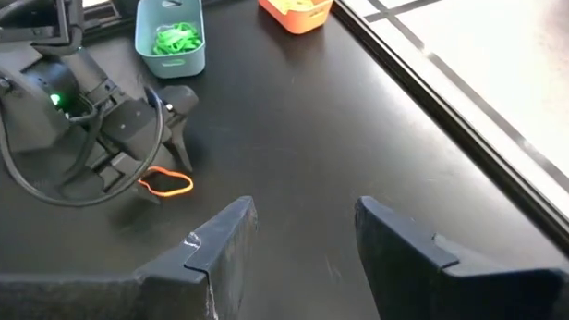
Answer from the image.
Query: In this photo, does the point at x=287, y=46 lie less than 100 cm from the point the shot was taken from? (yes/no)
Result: yes
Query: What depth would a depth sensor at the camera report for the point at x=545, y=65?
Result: approximately 181.5 cm
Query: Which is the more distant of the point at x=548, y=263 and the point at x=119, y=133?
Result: the point at x=548, y=263
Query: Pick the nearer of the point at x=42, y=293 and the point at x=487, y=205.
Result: the point at x=42, y=293
